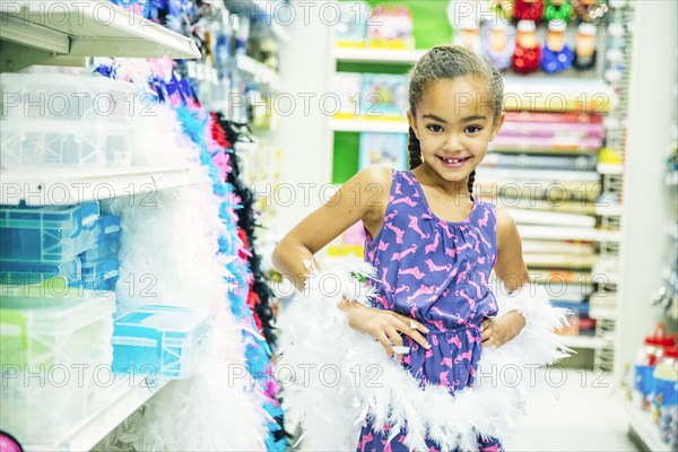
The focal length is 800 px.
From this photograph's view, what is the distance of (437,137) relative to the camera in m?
1.76

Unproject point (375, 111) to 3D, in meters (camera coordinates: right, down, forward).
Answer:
(0.24, -0.75, 5.21)

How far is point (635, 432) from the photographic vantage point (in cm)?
399

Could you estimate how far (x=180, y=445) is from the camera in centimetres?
198

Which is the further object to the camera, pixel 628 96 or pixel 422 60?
pixel 628 96

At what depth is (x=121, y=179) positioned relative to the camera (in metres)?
1.46

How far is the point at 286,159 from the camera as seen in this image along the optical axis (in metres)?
4.84

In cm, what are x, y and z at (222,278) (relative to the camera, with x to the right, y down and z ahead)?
(-31, 14, 214)

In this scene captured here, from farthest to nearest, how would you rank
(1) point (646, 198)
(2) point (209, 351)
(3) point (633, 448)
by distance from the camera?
1. (1) point (646, 198)
2. (3) point (633, 448)
3. (2) point (209, 351)

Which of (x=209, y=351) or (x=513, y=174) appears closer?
(x=209, y=351)

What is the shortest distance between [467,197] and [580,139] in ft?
11.7

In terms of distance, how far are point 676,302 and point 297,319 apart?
2.84m

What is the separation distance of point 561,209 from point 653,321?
0.92 m

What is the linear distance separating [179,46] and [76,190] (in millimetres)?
594

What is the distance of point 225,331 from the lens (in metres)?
2.14

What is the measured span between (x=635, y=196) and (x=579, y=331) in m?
1.04

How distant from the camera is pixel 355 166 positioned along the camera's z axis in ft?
18.4

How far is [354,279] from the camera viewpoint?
1.76 m

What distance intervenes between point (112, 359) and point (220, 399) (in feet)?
1.41

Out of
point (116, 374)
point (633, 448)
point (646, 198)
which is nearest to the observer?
point (116, 374)

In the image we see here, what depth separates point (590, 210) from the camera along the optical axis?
519cm

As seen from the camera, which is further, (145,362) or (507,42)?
(507,42)

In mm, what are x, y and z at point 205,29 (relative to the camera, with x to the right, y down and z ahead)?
(-507, -743, 3035)
